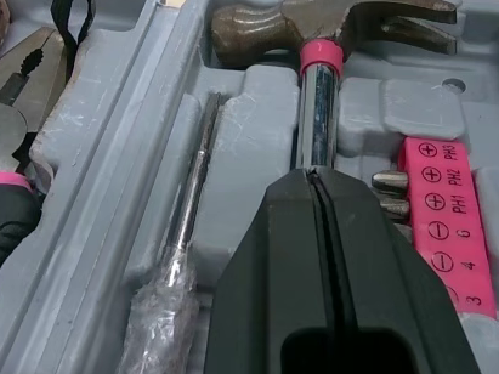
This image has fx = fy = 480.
<question>Guess how far the hammer at (330, 22) is from the lens. Answer in m. Roughly is fine.</question>
<answer>Approx. 0.14 m</answer>
<question>Would the pink bit holder at (438, 216) go between two walls 0.031 m apart? Write 1 for yes and 0 for no.</question>
<answer>1</answer>
